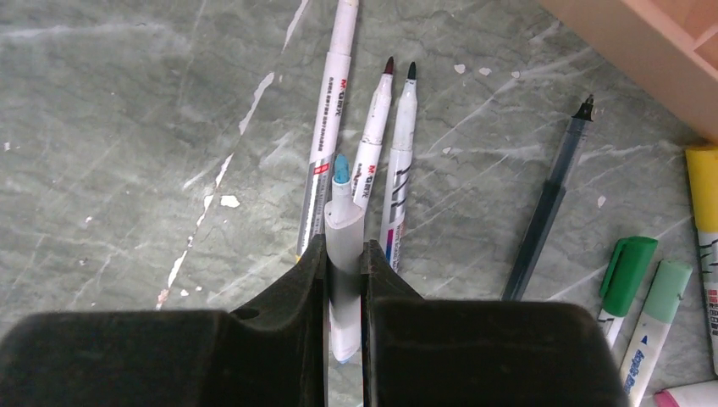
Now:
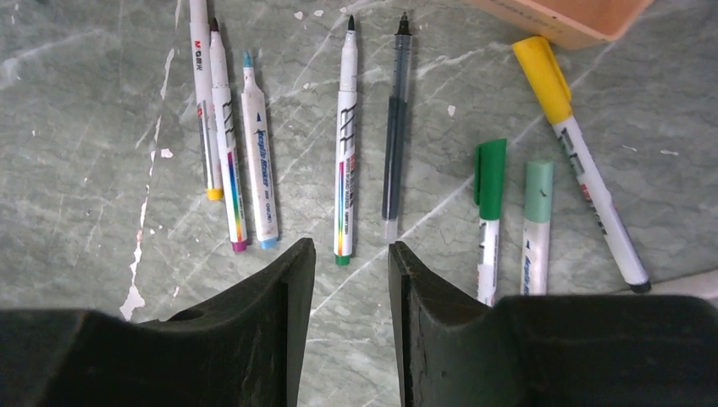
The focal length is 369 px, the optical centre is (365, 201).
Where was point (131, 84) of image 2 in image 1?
[195, 107]
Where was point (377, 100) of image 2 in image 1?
[525, 179]
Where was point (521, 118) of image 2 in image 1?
[667, 218]
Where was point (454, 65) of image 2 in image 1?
[618, 157]
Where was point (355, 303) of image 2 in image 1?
hidden
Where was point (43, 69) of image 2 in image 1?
[45, 60]
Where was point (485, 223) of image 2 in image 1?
[612, 319]
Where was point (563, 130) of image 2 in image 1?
[714, 240]
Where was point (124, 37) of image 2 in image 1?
[199, 44]
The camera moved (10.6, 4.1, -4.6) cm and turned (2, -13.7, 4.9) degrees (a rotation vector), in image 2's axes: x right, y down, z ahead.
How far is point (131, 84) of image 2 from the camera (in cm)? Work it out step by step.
Match in image 1: (195, 107)
Lens distortion: small
Without the rotation = (195, 107) rotated by (-2, 13.7, -4.9) degrees = (288, 137)
Disparity in x = 288 - 131 = 157 px
Pixels from centre = 288 - 365 = -77 px
Depth = (focal length * move right - pixels from centre * move ahead) / disparity = (369 * 10.6 - (-77) * (-4.6)) / 157 = (3911.4 - 354.2) / 157 = 3557.2 / 157 = 22.7 cm
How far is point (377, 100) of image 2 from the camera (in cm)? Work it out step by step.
Match in image 1: (525, 179)
Lens distortion: small
Without the rotation = (525, 179) rotated by (-2, 13.7, -4.9) degrees = (641, 170)
Disparity in x = 641 - 377 = 264 px
Pixels from centre = 641 - 365 = 276 px
Depth = (focal length * move right - pixels from centre * move ahead) / disparity = (369 * 10.6 - 276 * (-4.6)) / 264 = (3911.4 - (-1269.6)) / 264 = 5181 / 264 = 19.6 cm
